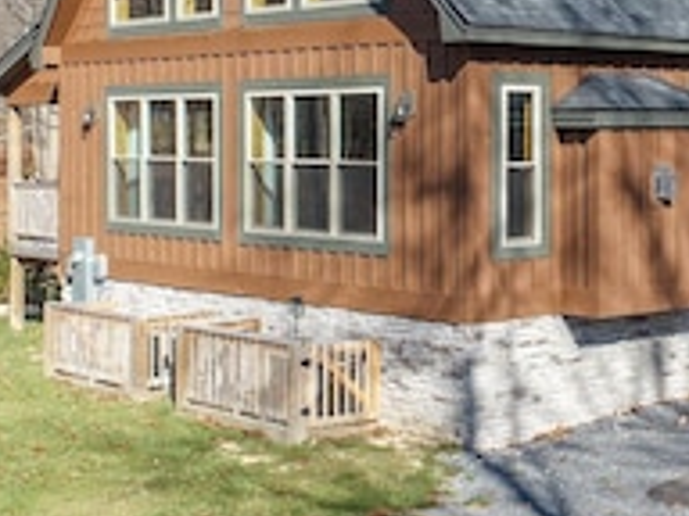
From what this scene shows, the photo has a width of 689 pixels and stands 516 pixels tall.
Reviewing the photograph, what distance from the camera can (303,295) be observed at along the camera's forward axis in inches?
598

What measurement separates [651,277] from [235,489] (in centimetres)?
483

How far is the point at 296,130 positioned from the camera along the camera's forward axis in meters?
15.2

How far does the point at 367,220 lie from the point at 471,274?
1.73 meters

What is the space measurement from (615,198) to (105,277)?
8088mm

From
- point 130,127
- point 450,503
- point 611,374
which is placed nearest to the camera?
point 450,503

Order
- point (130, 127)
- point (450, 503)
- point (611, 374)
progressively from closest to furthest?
point (450, 503) < point (611, 374) < point (130, 127)

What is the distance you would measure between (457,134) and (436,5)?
1.37 meters

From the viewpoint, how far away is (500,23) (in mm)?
12240

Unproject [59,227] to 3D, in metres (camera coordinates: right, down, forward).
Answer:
(-4.05, -0.50, 19.64)

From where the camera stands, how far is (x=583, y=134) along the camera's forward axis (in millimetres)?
13226

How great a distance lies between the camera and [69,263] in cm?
1873

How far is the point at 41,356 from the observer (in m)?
18.3

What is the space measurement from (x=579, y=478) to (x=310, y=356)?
3.21 m

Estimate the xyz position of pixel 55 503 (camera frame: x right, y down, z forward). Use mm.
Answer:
(-2431, 2083, 11954)

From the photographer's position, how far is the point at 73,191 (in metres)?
19.3

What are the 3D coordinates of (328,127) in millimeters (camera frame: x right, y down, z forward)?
(-156, -1495, 14750)

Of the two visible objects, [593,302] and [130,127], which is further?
[130,127]

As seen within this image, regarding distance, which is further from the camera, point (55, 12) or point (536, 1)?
point (55, 12)

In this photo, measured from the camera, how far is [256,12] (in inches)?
615

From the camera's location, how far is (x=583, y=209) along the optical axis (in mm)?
13335

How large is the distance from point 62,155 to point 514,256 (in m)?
8.57
